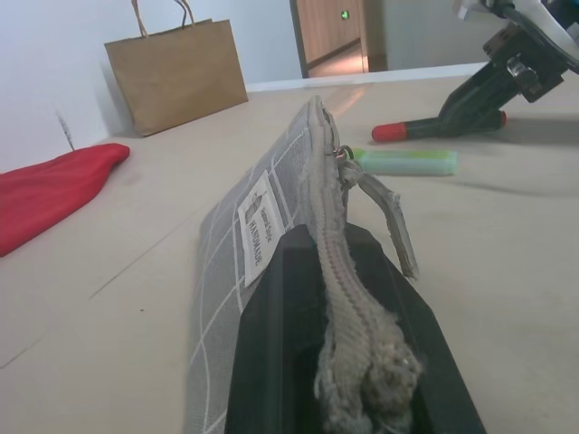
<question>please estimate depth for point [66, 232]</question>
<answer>about 13.4in</answer>
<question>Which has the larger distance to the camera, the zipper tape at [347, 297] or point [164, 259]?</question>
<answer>point [164, 259]</answer>
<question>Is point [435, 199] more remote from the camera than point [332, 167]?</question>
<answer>yes</answer>
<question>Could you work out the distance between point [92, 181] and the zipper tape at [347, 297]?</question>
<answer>about 17.4in</answer>
